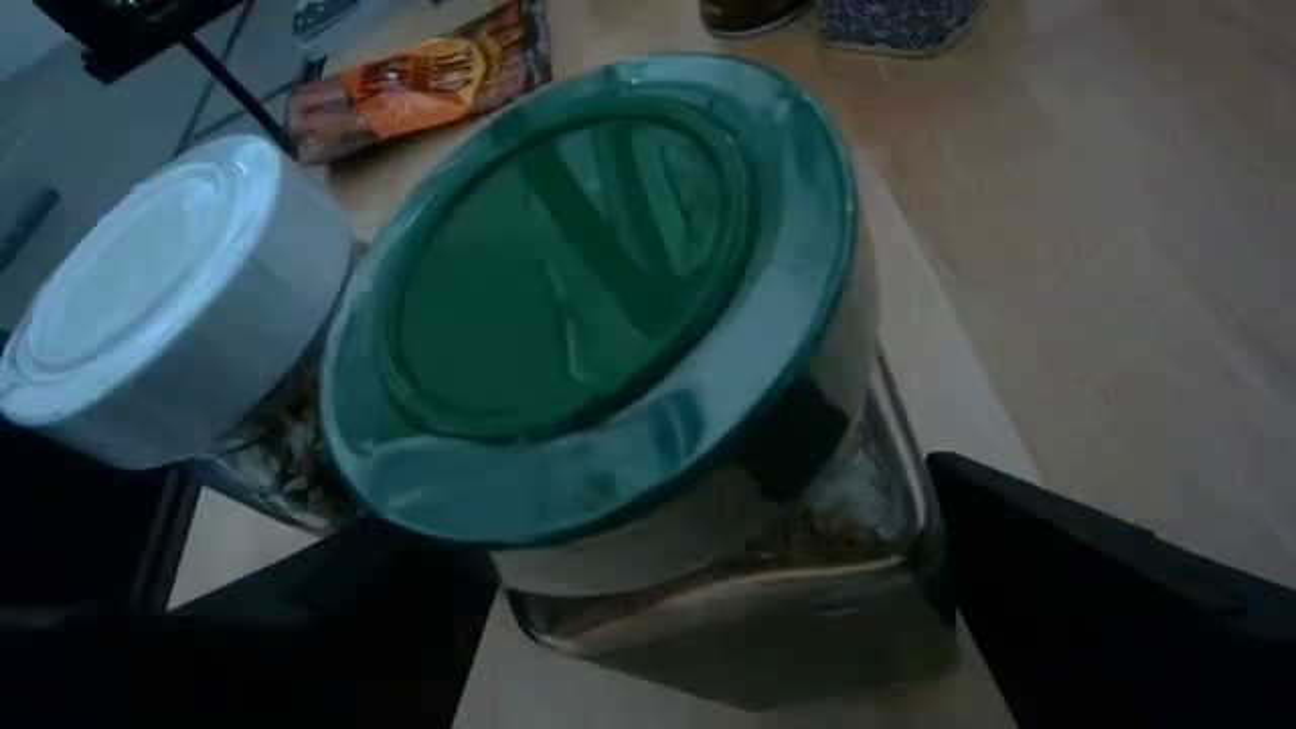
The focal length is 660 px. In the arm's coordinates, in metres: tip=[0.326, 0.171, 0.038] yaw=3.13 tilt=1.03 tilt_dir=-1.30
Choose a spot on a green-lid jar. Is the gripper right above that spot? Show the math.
Green-lid jar: pixel (608, 282)
Going straight down, the gripper lands at: (716, 478)
Gap right in the picture ≈ 0.011 m (as if seen from straight overhead; perspective puts the point's pixel left of the landing spot)
Gap up in the picture ≈ -0.008 m (as if seen from straight overhead; perspective puts the point's pixel above the landing spot)
Picture right, in the arm's axes = (cos(yaw), sin(yaw)) = (cos(3.13), sin(3.13)) = (-1.000, 0.012)
Picture up, in the arm's axes = (-sin(yaw), cos(yaw)) = (-0.012, -1.000)
Move = gap right × picture right + gap up × picture up = 0.011 × (-1.000, 0.012) + (-0.008) × (-0.012, -1.000) = (-0.011, 0.008) m
Target = tip + move = (0.326, 0.171) + (-0.011, 0.008) = (0.315, 0.179) m
Distance to move = √((-0.011)² + 0.008²) = 0.014 m
Lined up (within 0.02 m)? 0.014 < 0.02, so yes
